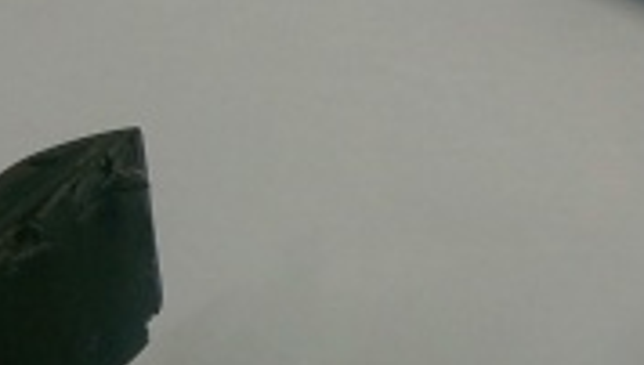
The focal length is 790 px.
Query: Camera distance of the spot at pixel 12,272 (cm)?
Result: 7.3 cm.
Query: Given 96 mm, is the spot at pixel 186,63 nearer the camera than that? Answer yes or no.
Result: No.
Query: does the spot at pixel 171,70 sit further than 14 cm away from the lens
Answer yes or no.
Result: Yes.
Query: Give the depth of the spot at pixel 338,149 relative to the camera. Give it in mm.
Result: 212 mm.
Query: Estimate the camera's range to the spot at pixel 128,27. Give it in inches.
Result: 10.0 in.
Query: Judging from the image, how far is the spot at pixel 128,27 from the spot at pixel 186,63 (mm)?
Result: 27 mm.
